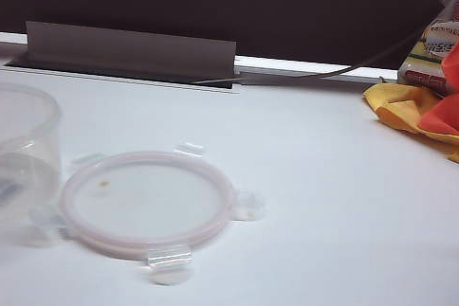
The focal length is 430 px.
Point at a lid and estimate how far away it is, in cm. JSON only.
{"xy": [132, 203], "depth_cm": 39.3}
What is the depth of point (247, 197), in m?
0.42
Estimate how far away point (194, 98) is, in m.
0.65
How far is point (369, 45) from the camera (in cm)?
76.5
